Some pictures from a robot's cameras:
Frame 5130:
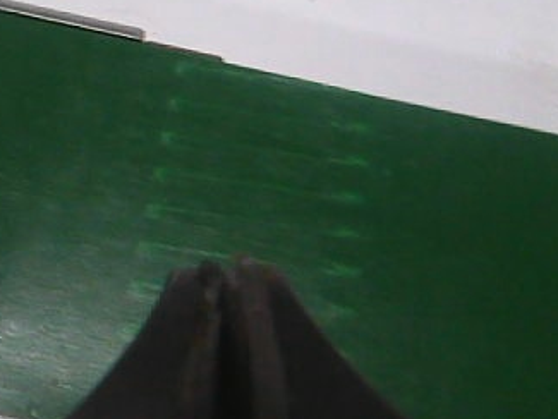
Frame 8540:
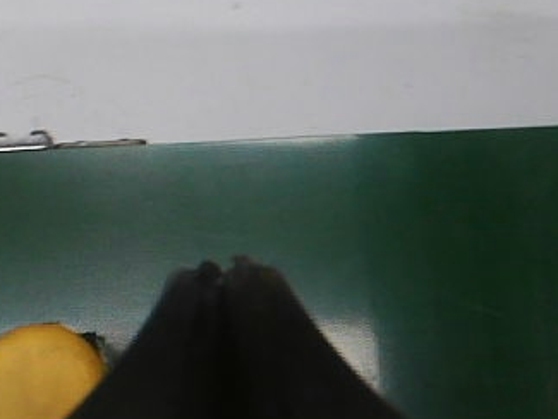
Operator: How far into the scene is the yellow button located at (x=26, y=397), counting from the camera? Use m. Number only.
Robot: 0.207
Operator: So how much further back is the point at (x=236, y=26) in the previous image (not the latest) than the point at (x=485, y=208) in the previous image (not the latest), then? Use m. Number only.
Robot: 0.084
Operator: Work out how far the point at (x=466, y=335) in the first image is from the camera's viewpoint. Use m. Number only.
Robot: 0.319
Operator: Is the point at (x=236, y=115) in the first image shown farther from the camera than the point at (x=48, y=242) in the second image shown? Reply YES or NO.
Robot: YES
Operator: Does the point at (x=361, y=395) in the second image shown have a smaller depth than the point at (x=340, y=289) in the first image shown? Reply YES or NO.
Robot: YES
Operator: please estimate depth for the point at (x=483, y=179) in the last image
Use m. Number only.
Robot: 0.306
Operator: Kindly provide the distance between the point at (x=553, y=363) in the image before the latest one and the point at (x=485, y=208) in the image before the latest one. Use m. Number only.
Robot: 0.061
